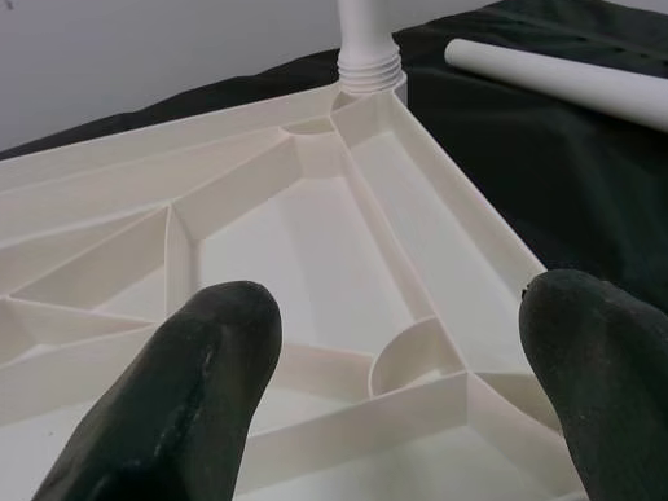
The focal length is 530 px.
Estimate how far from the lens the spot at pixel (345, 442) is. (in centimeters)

17.6 centimeters.

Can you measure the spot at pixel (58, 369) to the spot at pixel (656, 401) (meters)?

0.234 meters.

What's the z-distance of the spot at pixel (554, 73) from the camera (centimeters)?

39.6 centimeters.

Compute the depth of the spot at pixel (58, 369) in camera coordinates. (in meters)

0.231 meters.

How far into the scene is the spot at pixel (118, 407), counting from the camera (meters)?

0.063 meters.

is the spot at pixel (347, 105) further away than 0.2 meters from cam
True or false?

True.

